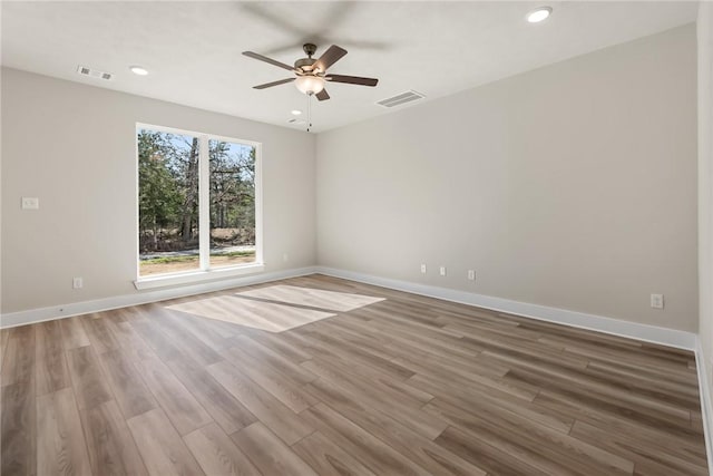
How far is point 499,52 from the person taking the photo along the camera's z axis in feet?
10.2

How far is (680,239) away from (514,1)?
2480 millimetres

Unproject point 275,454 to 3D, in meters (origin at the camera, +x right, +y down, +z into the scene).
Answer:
(-0.40, 1.08, 1.55)

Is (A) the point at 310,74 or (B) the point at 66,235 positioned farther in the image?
(B) the point at 66,235

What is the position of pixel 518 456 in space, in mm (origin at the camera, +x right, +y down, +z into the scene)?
(802, 1081, 1535)

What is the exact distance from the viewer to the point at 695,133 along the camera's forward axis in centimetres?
263

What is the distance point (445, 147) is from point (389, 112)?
1206 mm

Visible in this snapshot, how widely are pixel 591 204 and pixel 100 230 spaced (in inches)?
224

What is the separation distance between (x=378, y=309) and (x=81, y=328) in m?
3.28

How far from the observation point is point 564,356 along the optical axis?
262cm

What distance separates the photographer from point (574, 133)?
324 cm

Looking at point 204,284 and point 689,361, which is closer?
point 689,361

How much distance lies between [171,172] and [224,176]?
0.80m

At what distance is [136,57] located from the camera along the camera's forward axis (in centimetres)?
314

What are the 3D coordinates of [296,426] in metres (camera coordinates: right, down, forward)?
(-0.34, 1.07, 1.76)

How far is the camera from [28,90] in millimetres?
3447

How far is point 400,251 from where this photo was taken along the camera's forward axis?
496 cm

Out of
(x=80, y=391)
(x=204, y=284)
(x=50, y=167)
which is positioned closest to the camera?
(x=80, y=391)

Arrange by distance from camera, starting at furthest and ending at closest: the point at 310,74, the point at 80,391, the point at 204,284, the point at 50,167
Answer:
the point at 204,284
the point at 50,167
the point at 310,74
the point at 80,391

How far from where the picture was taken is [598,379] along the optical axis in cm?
225

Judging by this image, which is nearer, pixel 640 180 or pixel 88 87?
pixel 640 180

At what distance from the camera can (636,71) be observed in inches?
114

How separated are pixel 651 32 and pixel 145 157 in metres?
5.91
